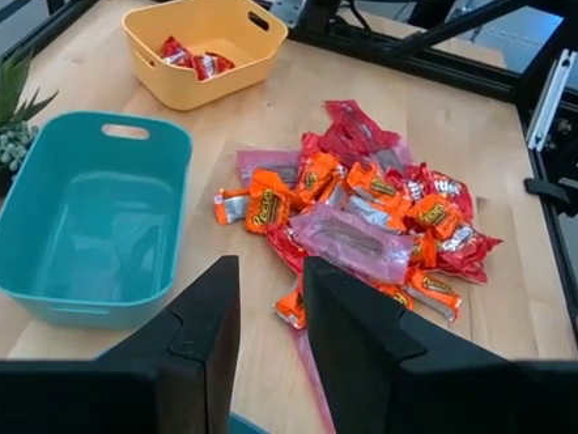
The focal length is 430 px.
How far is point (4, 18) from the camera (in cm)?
216.9
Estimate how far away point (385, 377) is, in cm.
6.4
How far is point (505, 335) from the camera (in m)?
0.425
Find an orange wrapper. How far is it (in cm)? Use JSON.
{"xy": [425, 288], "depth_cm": 42.5}
